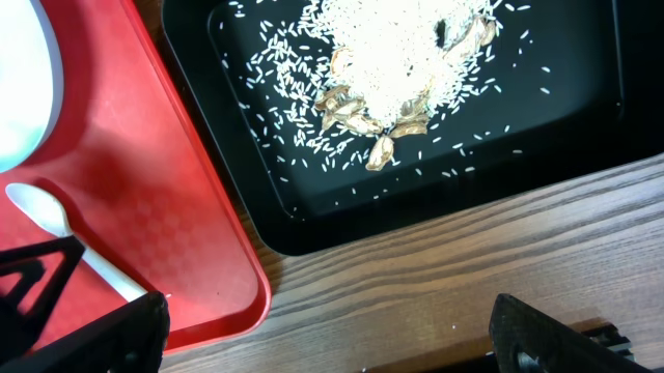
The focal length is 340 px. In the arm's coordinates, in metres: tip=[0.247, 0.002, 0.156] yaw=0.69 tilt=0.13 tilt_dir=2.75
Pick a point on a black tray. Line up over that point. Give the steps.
Black tray: at (584, 130)
Spot straight below the gripper: (344, 165)
Gap right in the picture: about 0.163 m
Gap up in the picture: about 0.030 m
Picture right, in the arm's axes = (cos(yaw), sin(yaw)) = (cos(0.69), sin(0.69)) = (0.771, 0.637)
Picture up, in the arm's axes = (-sin(yaw), cos(yaw)) = (-0.637, 0.771)
Move = gap right * picture right + gap up * picture up = 0.163 * (0.771, 0.637) + 0.030 * (-0.637, 0.771) = (0.107, 0.127) m
New position = tip + move = (0.247, 0.002) + (0.107, 0.127) = (0.354, 0.129) m
Length of the move = sqrt(0.107^2 + 0.127^2) = 0.166 m
Lined up already (within 0.02 m)? 0.166 >= 0.02, so no
